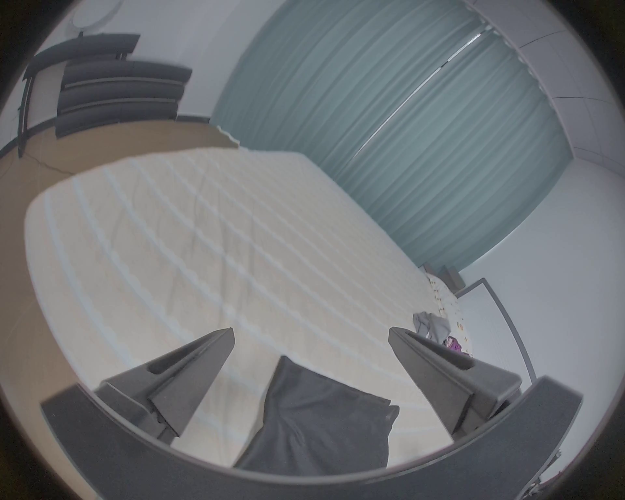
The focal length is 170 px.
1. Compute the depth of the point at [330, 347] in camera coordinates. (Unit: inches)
13.0 in
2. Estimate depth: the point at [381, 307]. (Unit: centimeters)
55.5 cm
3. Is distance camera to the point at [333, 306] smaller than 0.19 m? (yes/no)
no
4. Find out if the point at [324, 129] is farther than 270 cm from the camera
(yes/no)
no
